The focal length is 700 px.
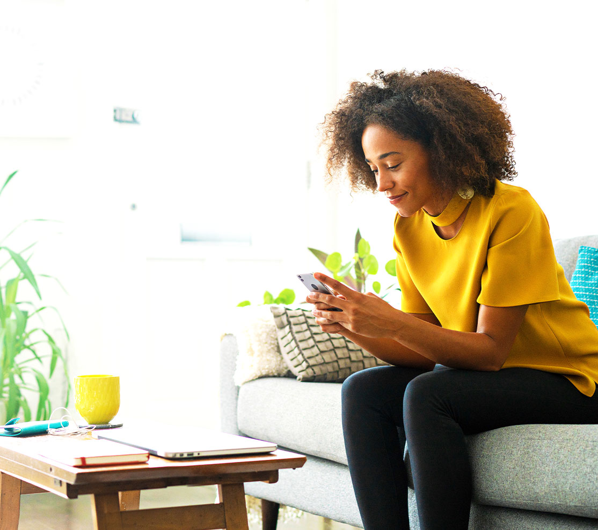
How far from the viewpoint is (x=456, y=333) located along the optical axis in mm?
1278

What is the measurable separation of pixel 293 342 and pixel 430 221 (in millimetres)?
749

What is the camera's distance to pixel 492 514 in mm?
1293

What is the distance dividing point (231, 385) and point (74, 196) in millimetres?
1424

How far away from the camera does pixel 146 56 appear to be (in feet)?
10.9

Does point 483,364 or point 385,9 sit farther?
point 385,9

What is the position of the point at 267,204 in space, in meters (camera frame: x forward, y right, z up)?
(3.62, -0.16, 0.31)

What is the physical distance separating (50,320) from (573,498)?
258 centimetres

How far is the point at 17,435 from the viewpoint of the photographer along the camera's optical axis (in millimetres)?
1289

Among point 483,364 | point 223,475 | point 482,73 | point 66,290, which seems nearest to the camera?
point 223,475

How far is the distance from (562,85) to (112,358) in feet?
7.16

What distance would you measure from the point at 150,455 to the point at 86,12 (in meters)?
2.67

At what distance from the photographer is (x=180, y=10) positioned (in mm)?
3406

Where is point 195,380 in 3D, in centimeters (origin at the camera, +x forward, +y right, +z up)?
(336, -50, -55)

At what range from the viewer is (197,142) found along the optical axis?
344 cm

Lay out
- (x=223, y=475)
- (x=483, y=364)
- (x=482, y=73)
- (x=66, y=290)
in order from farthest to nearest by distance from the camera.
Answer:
(x=66, y=290) → (x=482, y=73) → (x=483, y=364) → (x=223, y=475)

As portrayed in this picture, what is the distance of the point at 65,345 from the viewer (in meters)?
3.16

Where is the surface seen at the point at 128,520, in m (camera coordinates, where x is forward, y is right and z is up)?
(1.03, -0.25, -0.38)

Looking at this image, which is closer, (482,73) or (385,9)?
(482,73)

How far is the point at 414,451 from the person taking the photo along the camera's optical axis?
1.22m

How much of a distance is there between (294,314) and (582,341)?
1.01 m

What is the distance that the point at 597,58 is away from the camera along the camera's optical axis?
7.19ft

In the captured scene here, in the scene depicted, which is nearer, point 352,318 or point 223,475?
point 223,475
